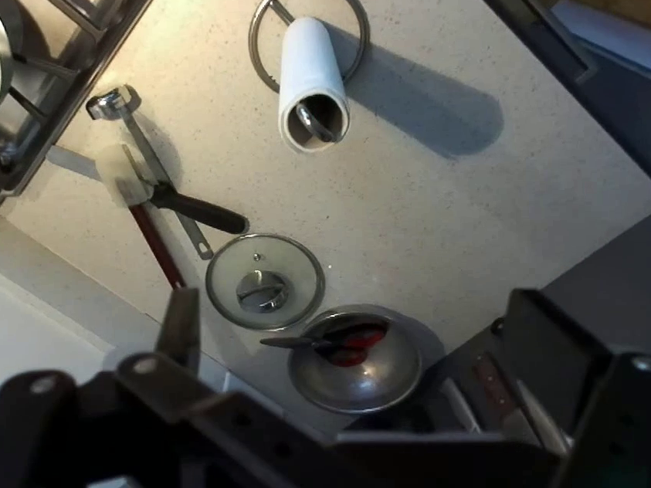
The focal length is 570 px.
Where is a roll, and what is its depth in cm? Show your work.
Position in the image: (316, 120)
Edge pixels: (280, 89), (340, 79)
Size in pixels = sqrt((340 - 280)^2 + (89 - 79)^2) = 61 px
Actual size: about 4.7 cm
Distance from the camera = focal length * actual size / size in pixels = 570 * 4.7 / 61 = 43.9 cm
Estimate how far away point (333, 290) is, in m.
0.848
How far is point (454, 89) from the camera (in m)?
0.681
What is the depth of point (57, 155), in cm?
75.7
